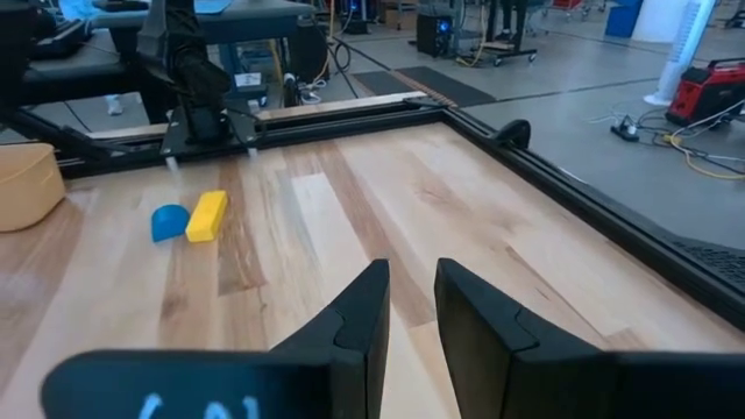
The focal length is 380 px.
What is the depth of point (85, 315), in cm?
29.8
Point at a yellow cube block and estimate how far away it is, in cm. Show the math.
Position in the image: (203, 228)
Endpoints: (193, 212), (221, 220)
Apparent size = sqrt((221 - 193)^2 + (220 - 212)^2) = 29 px
Physical size ≈ 3.0 cm
Distance = focal length * physical size / apparent size = 380 * 3.0 / 29 = 39.3 cm
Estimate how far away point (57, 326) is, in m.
0.290
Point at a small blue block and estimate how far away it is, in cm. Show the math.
Position in the image: (169, 220)
Endpoints: (170, 205), (170, 238)
Apparent size = 238 - 205 = 33 px
Physical size ≈ 3.5 cm
Distance = focal length * physical size / apparent size = 380 * 3.5 / 33 = 40.3 cm
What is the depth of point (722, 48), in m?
3.721
